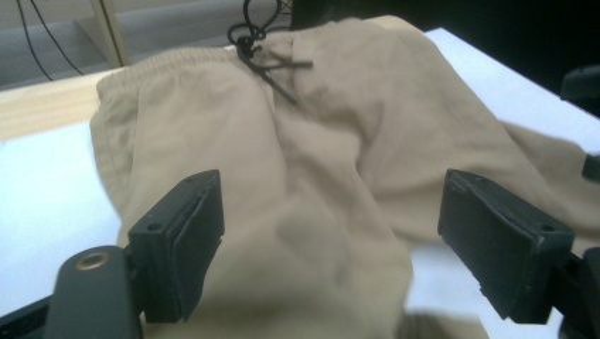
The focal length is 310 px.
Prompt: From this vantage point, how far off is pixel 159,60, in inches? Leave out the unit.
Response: 12.6

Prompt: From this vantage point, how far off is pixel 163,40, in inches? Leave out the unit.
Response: 59.3

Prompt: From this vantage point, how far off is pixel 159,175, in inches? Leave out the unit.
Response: 9.0

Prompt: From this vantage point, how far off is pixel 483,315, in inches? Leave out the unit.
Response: 8.5

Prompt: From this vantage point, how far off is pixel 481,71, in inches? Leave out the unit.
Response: 17.5

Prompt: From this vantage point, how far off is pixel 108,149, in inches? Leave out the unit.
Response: 9.6

